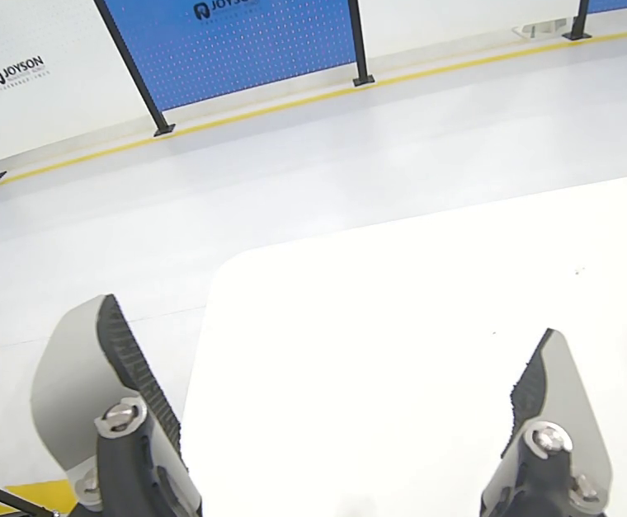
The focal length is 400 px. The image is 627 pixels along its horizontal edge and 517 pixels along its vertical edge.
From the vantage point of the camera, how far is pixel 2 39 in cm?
238.3

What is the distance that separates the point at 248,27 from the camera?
256.1 centimetres

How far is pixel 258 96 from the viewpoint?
2883 mm

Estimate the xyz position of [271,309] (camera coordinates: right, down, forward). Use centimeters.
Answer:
(-4.5, 5.4, 41.7)

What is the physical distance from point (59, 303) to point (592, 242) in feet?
6.328

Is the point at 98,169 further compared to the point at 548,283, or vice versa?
the point at 98,169

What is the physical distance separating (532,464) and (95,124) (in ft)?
10.497

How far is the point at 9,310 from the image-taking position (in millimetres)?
1757

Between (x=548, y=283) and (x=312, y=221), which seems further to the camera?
(x=312, y=221)

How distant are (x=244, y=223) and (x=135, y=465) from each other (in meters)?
1.824

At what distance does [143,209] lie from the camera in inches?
84.93

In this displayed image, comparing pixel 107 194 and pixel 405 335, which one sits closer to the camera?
pixel 405 335

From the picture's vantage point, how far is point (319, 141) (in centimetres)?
232.1

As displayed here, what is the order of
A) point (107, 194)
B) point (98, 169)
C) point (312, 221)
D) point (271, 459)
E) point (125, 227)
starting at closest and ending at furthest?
point (271, 459) → point (312, 221) → point (125, 227) → point (107, 194) → point (98, 169)

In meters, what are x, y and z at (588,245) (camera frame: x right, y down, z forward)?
(0.280, -0.015, 0.389)

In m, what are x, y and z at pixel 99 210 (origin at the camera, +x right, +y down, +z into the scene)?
(-1.183, -0.262, 2.258)

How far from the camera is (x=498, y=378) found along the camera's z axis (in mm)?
302

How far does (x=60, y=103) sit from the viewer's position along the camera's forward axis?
263.9 centimetres

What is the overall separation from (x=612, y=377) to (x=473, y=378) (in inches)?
4.15

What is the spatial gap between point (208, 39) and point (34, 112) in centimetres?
121.5

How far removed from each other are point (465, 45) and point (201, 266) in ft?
7.818

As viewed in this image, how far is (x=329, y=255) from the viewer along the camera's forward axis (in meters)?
0.464

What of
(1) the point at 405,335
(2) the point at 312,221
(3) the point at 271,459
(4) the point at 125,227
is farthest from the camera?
(4) the point at 125,227
